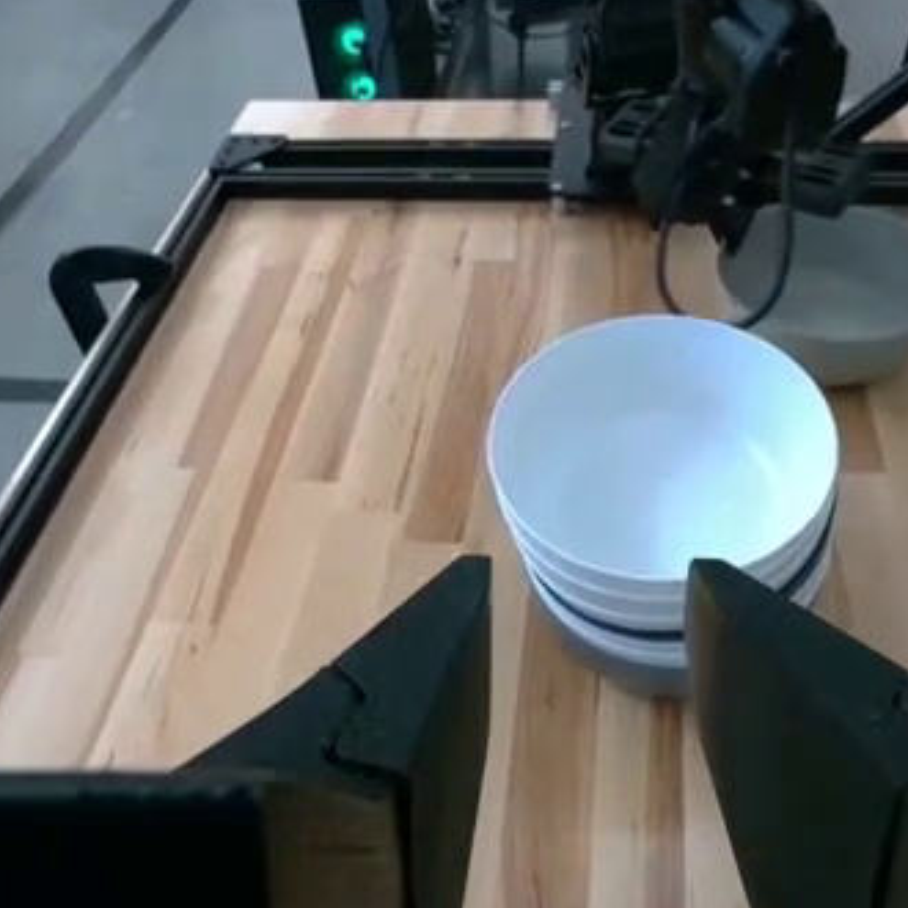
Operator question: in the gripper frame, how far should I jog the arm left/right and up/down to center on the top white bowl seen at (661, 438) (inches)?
The gripper should go 2.2 inches to the right and 3.5 inches down.

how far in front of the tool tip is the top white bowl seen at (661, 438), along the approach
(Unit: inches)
Something like 12.4 inches.

